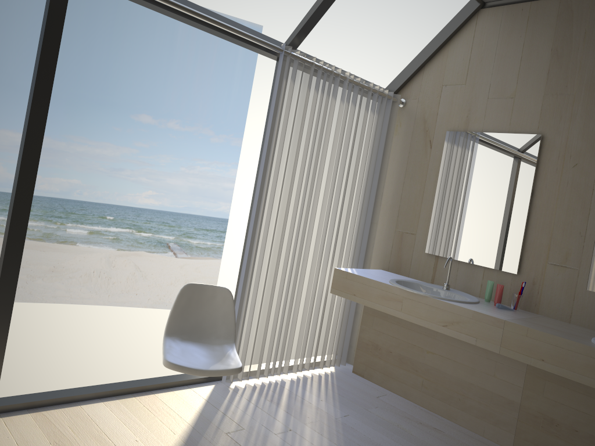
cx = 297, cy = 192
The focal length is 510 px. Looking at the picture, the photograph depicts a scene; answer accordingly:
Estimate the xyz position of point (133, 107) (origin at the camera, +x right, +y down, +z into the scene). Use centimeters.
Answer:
(-402, -208, 1264)

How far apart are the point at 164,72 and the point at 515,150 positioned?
11.1m

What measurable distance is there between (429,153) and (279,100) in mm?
1254

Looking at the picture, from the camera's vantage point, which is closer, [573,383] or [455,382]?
[573,383]

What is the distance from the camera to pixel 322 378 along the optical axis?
3.55 m

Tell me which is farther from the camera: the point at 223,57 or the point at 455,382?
the point at 223,57

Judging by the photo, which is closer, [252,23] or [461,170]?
[461,170]

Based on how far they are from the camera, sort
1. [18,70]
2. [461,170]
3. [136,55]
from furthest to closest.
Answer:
[136,55], [18,70], [461,170]

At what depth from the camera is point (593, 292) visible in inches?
112

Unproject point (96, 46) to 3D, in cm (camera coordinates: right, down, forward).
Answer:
(-473, -344, 1211)

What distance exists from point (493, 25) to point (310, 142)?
149 cm

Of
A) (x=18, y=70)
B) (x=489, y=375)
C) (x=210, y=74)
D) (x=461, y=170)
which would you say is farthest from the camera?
(x=210, y=74)

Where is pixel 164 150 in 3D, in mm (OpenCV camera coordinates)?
(-3368, -1052, 13047)

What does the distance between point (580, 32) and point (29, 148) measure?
3.09 meters

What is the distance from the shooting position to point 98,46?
12128 millimetres

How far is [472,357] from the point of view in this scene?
10.4ft

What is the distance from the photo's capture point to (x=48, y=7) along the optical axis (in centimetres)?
230

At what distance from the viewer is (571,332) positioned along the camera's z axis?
8.65 ft

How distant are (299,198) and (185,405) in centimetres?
137

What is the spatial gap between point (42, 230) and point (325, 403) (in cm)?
1063

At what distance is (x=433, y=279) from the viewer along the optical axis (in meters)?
3.57

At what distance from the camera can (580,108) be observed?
119 inches

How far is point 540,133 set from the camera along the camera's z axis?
3.17 meters
